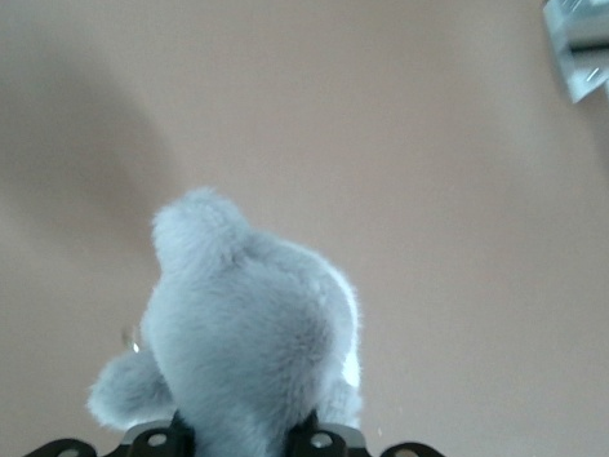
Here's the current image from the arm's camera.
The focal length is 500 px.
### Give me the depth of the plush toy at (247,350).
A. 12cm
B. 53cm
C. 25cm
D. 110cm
A

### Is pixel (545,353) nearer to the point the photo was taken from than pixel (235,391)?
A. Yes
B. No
B

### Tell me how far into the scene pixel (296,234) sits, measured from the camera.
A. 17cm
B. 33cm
B

